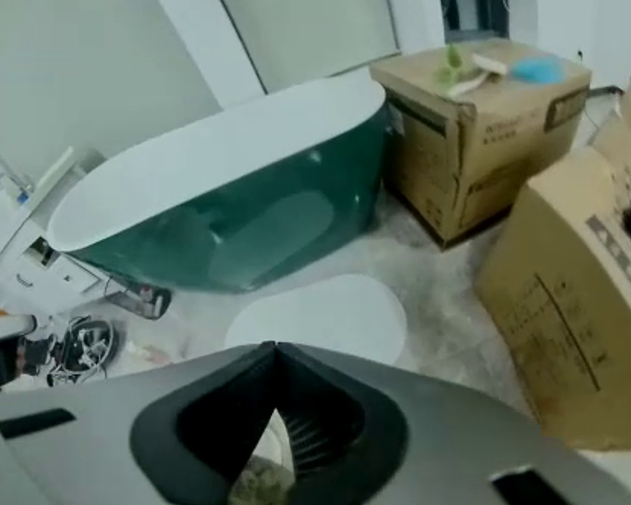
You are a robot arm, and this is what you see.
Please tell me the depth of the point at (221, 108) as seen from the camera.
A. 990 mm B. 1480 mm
A. 990 mm
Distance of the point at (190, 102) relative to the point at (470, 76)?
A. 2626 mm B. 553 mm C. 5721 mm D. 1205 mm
D. 1205 mm
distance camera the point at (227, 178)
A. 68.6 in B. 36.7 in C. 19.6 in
C. 19.6 in
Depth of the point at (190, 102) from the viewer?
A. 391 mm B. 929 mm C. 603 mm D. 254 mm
B. 929 mm
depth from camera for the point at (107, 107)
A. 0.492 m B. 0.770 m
B. 0.770 m
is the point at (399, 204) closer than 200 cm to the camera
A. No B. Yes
B. Yes
